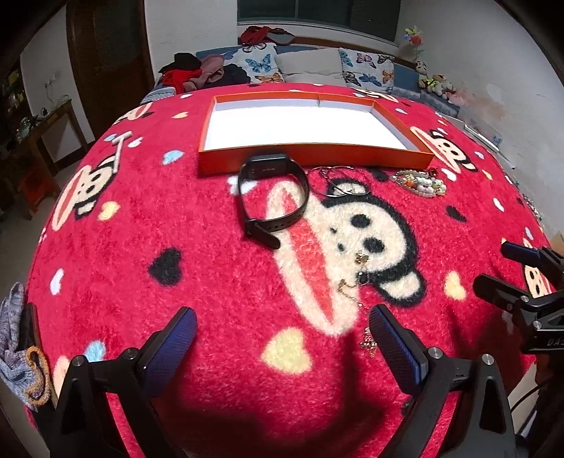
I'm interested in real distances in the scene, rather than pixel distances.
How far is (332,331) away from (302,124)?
0.919 ft

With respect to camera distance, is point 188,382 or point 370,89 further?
point 370,89

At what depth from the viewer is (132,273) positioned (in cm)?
14.8

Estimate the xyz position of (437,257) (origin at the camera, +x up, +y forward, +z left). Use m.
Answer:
(-0.011, 0.169, -0.149)

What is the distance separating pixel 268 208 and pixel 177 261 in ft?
0.298

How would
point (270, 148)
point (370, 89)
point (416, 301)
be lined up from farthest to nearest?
1. point (370, 89)
2. point (270, 148)
3. point (416, 301)

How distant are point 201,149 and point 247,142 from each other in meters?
0.078

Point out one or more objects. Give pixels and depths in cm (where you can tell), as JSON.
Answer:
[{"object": "fine gold chain", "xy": [343, 287]}, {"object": "red monkey-print blanket", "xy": [176, 229], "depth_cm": 17.4}]

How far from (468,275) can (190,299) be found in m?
0.254

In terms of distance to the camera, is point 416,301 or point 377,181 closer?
point 416,301

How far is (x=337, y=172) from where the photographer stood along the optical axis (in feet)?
0.746

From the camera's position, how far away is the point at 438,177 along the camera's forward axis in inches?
9.98

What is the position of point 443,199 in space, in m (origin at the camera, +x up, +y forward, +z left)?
(0.060, 0.225, -0.214)

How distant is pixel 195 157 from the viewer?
0.774ft

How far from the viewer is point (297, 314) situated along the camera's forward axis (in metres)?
0.140

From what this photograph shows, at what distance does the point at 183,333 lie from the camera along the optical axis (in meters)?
0.100

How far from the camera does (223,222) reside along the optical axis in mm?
180

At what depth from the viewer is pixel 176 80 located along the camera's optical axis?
37.21 inches
